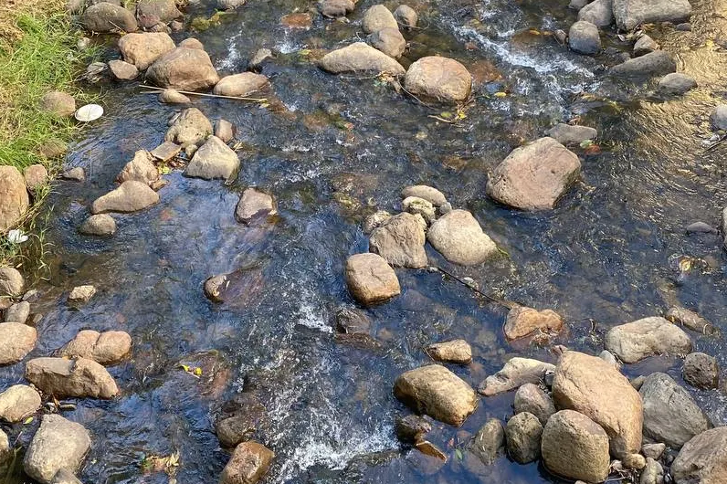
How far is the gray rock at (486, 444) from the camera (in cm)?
439.1
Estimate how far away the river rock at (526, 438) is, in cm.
432.4
